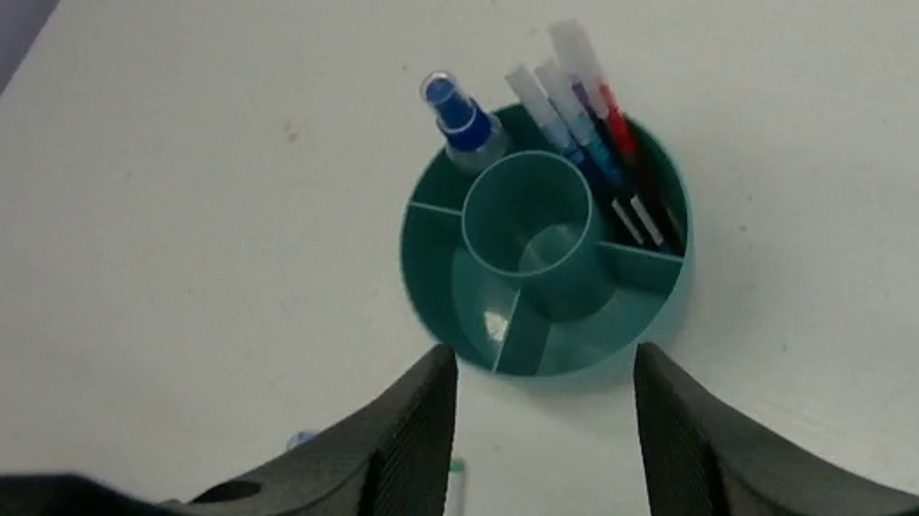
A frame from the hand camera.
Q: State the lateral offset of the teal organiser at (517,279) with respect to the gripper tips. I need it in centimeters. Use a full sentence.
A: The arm's lateral step to align the jaws with the teal organiser at (517,279) is 1.5 centimeters to the left.
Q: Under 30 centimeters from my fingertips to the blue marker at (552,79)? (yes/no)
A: yes
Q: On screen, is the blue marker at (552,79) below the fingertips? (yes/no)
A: No.
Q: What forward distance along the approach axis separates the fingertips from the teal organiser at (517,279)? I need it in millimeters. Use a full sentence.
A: The gripper's remaining advance to be level with the teal organiser at (517,279) is 114 millimeters.
